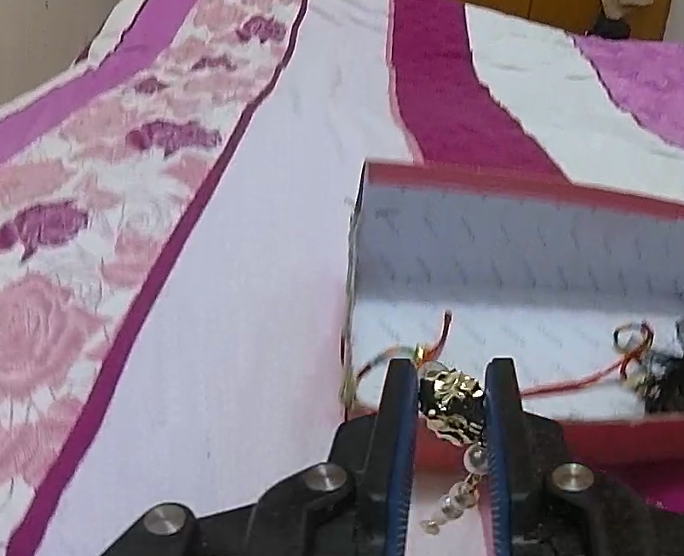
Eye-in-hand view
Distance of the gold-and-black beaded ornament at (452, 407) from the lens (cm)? 11.4
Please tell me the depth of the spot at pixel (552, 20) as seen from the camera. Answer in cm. 226.7
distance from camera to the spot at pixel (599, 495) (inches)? 2.6
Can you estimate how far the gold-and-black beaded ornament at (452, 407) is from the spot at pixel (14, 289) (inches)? 12.8
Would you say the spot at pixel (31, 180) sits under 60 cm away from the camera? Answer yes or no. Yes
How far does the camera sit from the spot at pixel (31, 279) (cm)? 32.4
